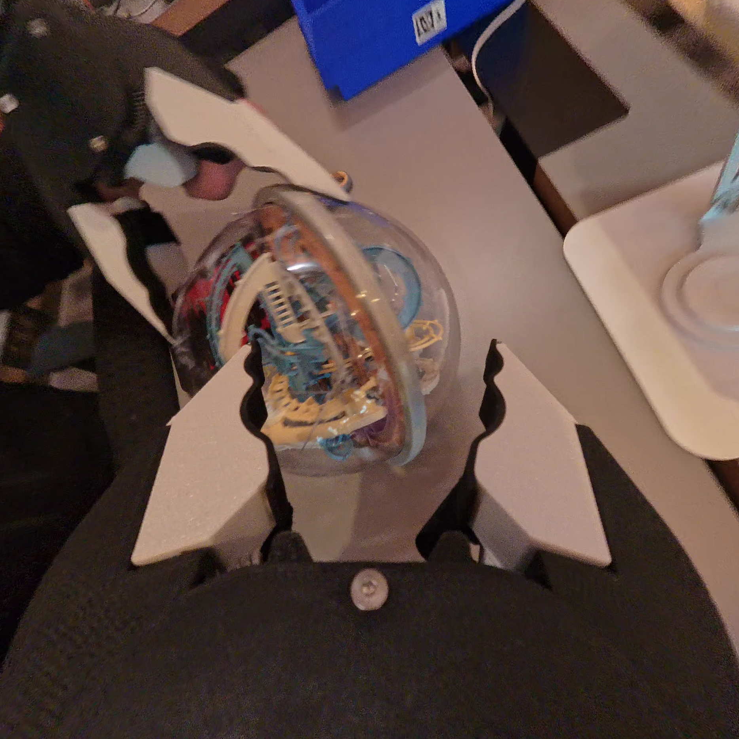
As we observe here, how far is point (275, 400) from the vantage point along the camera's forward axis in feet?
0.56

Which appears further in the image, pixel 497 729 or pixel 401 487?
pixel 401 487

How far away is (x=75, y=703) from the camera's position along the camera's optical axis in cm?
4.1

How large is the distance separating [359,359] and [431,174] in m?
0.33

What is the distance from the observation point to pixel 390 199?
39.0cm

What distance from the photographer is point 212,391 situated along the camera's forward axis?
9.7 cm

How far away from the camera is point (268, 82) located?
539 mm

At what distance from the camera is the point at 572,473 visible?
7.2cm

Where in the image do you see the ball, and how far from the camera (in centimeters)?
(322,326), 15.7 centimeters

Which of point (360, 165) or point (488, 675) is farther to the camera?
point (360, 165)

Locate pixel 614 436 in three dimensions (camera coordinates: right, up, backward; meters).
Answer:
(0.197, -0.054, -0.254)

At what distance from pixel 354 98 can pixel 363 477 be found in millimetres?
516

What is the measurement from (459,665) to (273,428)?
142 millimetres

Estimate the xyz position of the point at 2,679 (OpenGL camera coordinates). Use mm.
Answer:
(-50, -42, -44)

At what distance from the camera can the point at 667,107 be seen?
0.31 metres

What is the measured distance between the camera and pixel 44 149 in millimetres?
167

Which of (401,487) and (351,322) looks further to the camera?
(401,487)

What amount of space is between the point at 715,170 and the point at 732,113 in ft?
0.22
